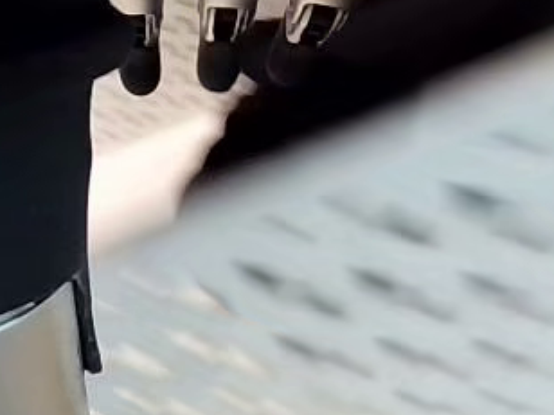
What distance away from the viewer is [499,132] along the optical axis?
3.69 inches

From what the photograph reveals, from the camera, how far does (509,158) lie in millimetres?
96

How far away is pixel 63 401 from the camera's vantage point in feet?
0.223

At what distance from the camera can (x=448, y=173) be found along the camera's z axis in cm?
9.6

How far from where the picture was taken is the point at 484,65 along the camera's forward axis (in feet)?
0.326

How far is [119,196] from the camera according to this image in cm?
9.8

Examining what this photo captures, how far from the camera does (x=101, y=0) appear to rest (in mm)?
51

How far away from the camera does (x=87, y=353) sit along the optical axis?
72mm

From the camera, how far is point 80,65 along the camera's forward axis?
50 millimetres
